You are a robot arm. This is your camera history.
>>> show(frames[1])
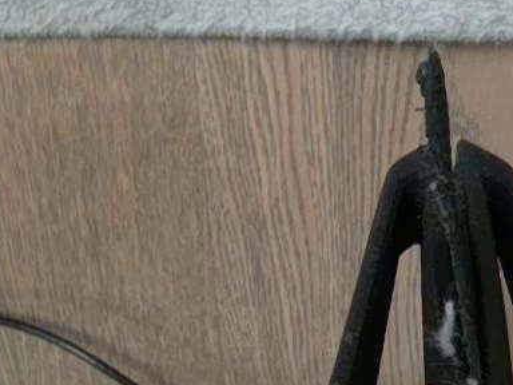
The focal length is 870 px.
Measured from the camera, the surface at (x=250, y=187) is 49.8cm away.
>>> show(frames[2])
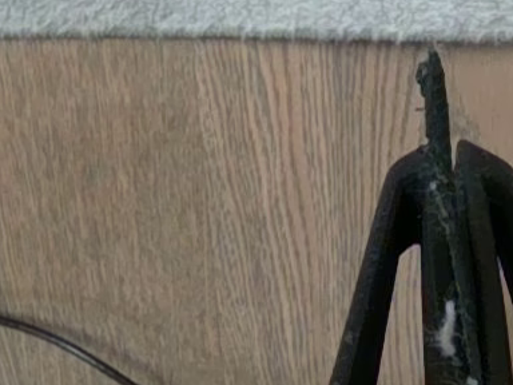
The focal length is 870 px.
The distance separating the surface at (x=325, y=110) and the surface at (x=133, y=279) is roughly 15.7cm.
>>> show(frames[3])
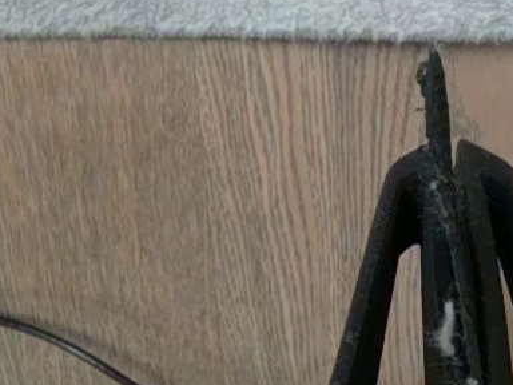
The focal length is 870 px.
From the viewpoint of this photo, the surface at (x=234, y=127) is 48.6cm away.
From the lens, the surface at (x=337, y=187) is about 49.1cm away.
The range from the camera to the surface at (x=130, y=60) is 48.0cm.
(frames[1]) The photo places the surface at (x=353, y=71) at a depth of 46.5cm.
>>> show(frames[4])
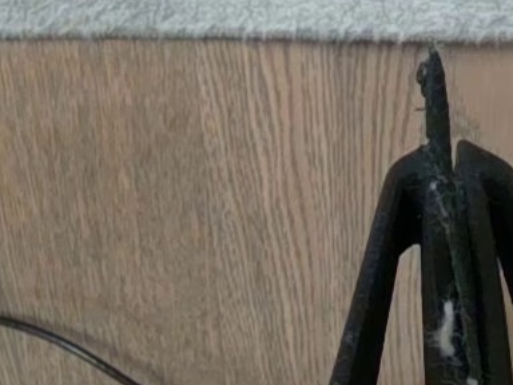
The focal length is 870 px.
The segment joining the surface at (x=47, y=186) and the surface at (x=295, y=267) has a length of 14.9cm.
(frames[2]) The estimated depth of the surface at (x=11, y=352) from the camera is 56.7cm.
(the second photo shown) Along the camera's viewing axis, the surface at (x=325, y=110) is 47.5cm out.
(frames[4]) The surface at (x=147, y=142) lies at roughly 49.7cm from the camera.
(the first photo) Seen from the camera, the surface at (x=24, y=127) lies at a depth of 50.4cm.
